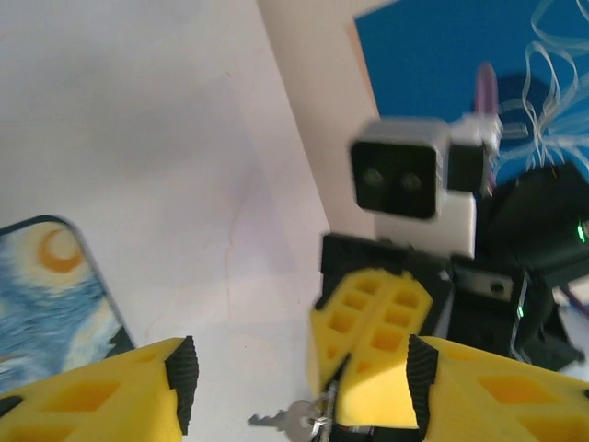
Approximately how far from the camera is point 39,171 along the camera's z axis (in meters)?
0.23

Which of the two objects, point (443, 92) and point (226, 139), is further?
point (443, 92)

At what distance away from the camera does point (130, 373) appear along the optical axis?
0.07m

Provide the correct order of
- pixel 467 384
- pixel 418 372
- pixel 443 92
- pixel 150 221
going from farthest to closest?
1. pixel 443 92
2. pixel 150 221
3. pixel 418 372
4. pixel 467 384

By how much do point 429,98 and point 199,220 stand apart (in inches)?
16.38

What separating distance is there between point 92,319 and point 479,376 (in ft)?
0.55

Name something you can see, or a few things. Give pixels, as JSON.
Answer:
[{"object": "key", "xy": [287, 421]}]

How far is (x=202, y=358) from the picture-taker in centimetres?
32.9

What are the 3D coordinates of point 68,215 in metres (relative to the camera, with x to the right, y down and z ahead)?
(-0.155, -0.003, 0.245)

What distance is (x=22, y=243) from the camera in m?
0.15

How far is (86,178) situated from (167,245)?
0.285ft

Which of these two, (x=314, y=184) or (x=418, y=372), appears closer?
(x=418, y=372)

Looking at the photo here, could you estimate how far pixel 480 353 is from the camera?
0.08 m

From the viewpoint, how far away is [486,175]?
15.9 cm

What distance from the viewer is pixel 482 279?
0.17 m

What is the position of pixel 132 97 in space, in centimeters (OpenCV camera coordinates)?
(-14.1, -10.6, 31.0)

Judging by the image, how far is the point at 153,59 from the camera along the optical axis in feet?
1.12

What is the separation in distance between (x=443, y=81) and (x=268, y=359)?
0.47 meters
